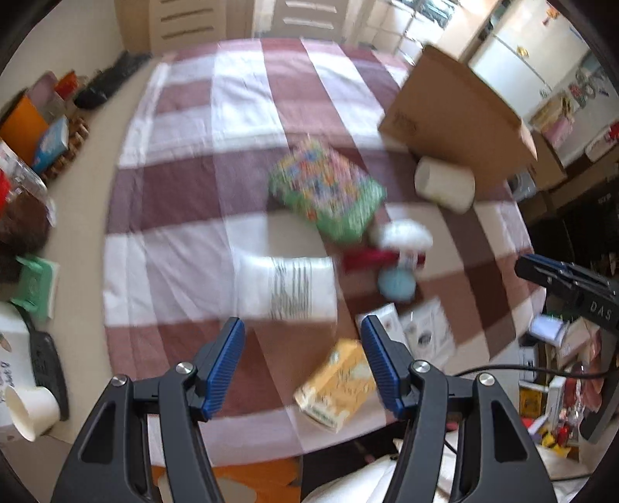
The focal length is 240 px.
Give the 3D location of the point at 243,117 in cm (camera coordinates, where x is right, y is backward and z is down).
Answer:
(-9.0, -30.6, -21.4)

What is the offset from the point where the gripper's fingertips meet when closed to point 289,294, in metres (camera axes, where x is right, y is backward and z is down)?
(-0.012, -0.084, -0.003)

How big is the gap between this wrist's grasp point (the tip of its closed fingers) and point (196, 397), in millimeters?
76

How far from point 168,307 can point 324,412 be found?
187 millimetres

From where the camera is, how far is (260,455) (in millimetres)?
191

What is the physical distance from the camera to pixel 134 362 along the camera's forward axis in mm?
194

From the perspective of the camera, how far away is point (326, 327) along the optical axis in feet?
0.805

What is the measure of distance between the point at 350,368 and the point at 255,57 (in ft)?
1.884

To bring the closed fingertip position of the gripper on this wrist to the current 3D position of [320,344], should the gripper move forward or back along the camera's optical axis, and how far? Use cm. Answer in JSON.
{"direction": "forward", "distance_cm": 10.9}

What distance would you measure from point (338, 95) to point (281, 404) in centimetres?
48.1

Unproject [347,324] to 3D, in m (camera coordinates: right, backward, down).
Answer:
(0.048, -0.250, 0.070)

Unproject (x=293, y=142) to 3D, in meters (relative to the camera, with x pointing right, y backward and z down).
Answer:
(-0.013, -0.305, -0.163)

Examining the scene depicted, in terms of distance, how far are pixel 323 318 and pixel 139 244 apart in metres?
0.223

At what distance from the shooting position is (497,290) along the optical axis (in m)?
0.308

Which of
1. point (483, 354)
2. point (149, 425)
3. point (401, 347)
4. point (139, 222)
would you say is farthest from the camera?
point (483, 354)

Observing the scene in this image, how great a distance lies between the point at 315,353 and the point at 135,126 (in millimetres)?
421

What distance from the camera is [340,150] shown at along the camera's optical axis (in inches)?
12.43

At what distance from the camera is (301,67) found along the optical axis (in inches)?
14.65

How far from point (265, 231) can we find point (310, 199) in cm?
6.3

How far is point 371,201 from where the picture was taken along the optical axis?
0.250m

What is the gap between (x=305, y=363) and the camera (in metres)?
0.231

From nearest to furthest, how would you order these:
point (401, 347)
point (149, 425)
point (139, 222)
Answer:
point (401, 347) < point (149, 425) < point (139, 222)

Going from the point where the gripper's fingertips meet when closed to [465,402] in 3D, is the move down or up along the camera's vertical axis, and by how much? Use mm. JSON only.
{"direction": "down", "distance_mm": 17}

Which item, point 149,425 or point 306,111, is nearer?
point 149,425

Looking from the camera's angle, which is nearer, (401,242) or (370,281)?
(401,242)

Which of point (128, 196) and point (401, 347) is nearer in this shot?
point (401, 347)

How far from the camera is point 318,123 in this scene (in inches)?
12.82
